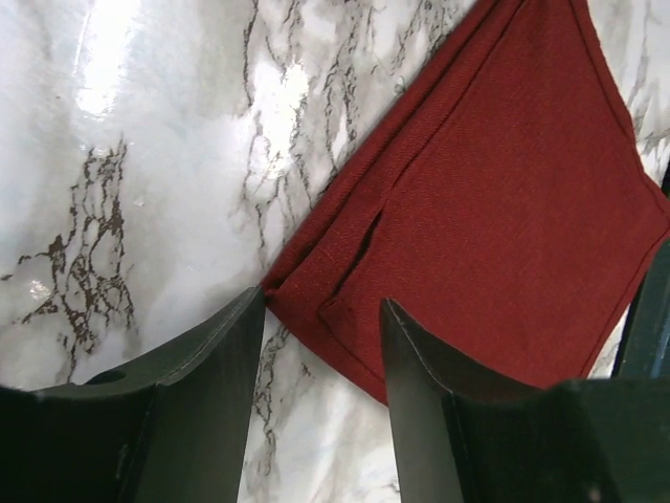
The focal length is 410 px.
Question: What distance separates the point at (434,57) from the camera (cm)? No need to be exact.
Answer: roughly 19 cm

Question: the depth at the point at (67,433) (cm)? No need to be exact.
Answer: roughly 4 cm

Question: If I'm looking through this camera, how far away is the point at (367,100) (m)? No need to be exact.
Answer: roughly 0.18 m

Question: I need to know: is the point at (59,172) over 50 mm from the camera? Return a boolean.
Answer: true

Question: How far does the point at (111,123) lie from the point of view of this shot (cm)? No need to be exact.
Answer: roughly 13 cm

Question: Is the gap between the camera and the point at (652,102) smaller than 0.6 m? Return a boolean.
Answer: true

